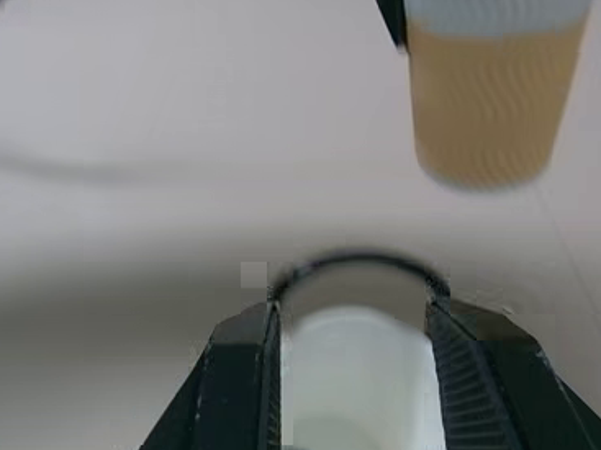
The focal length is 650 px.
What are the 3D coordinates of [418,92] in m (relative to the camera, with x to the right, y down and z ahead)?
(0.045, -0.050, 0.246)

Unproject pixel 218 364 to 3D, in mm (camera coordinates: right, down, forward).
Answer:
(-10, 17, 76)

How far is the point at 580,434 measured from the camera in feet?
0.220

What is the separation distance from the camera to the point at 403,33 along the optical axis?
0.774 feet

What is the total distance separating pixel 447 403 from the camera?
9.1cm

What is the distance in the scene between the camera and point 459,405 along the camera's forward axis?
0.276ft

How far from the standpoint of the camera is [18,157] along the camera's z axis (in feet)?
1.317

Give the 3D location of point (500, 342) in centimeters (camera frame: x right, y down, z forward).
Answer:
(2.4, 1.5, 7.9)

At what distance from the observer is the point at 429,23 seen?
21.6cm

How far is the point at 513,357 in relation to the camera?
0.077m

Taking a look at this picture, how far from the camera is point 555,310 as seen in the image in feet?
1.243

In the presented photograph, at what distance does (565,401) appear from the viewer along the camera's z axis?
7.1cm
